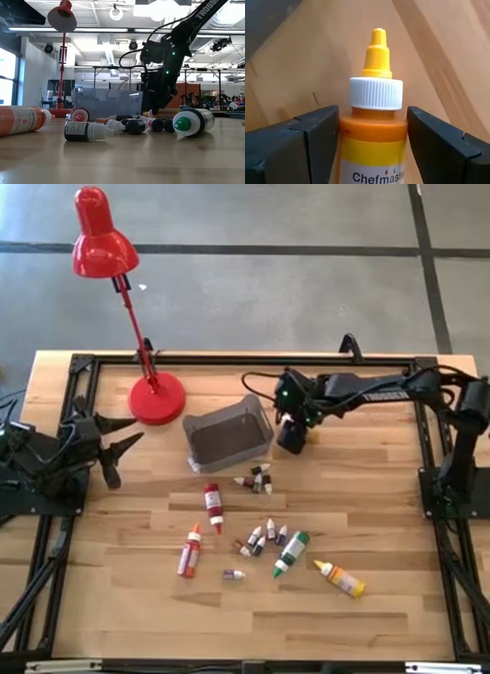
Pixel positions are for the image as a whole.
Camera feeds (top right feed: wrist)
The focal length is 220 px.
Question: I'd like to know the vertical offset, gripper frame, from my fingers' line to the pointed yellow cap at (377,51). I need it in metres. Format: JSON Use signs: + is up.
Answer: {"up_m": 0.032}

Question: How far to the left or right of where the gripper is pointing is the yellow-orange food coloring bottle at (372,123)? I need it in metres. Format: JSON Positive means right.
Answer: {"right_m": -0.003}

